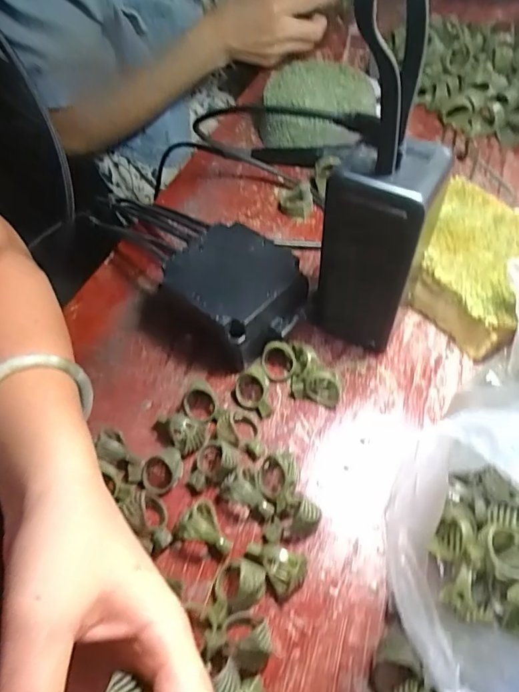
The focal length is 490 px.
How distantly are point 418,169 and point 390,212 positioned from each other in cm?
2.7

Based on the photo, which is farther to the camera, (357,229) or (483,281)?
(483,281)

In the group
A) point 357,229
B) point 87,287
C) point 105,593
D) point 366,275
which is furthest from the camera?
point 87,287

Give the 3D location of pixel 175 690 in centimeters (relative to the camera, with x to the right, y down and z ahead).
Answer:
(-3.0, 12.5, 17.8)

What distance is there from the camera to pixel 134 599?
0.190 metres

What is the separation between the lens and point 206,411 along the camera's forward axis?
1.049 feet

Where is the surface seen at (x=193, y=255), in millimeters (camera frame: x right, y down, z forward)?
(-45, -62, 335)

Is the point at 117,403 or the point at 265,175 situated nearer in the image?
the point at 117,403

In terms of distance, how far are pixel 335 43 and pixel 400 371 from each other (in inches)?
17.64

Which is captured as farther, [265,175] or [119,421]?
[265,175]

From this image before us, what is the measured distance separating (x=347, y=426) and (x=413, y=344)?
0.269 ft

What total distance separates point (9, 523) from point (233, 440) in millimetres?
124

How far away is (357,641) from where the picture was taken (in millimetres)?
245

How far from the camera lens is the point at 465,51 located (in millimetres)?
500

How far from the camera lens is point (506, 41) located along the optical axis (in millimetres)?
507

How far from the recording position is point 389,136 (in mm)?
237

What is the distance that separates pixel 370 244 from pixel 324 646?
0.212 metres

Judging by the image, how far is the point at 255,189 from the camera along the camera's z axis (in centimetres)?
44.7

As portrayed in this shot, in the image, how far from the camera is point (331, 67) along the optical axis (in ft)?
1.532

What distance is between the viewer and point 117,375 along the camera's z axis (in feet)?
1.120

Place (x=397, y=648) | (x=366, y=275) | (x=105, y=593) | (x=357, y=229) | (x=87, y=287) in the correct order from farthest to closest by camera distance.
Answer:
(x=87, y=287) → (x=366, y=275) → (x=357, y=229) → (x=397, y=648) → (x=105, y=593)

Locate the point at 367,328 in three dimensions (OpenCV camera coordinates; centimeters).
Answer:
(7.3, -1.2, 33.0)

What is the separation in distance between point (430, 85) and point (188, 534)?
479 millimetres
